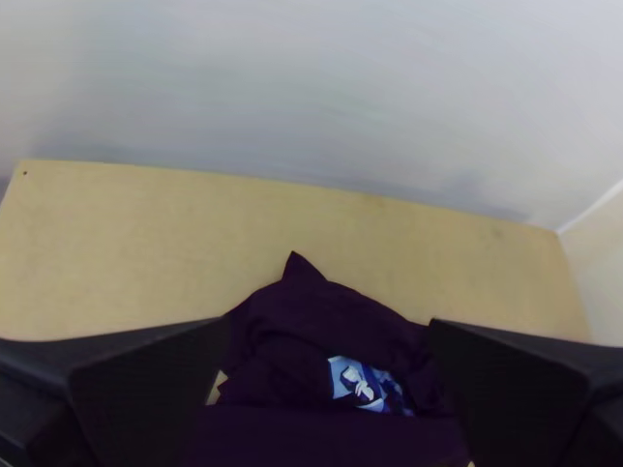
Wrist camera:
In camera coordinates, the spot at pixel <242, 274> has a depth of 41.2 cm.
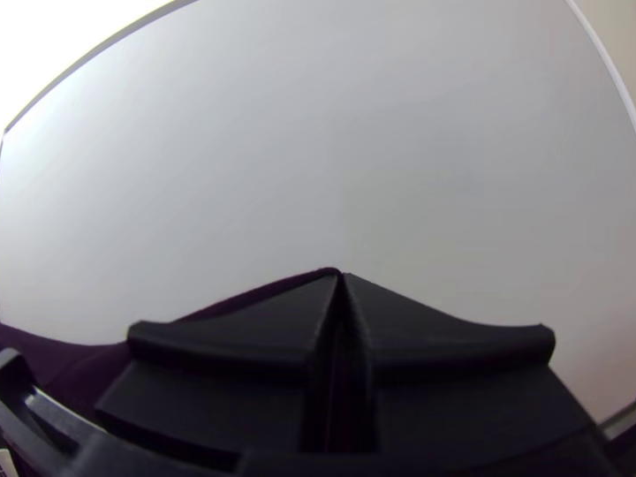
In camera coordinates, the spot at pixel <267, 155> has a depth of 42.7 cm.
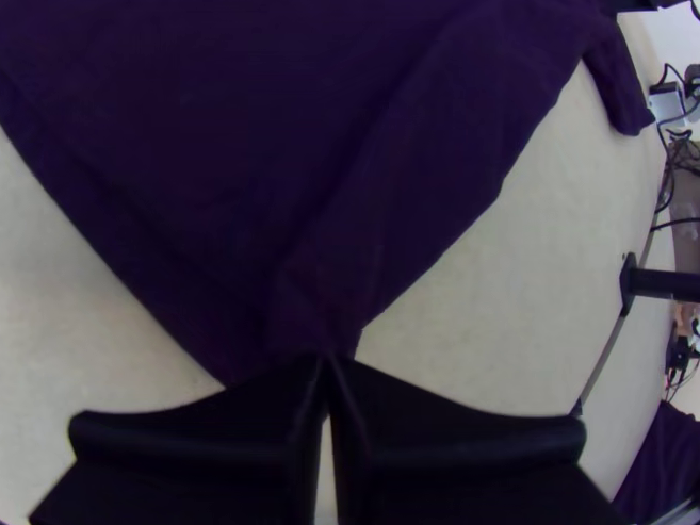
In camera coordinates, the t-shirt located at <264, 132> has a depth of 13.2 cm.
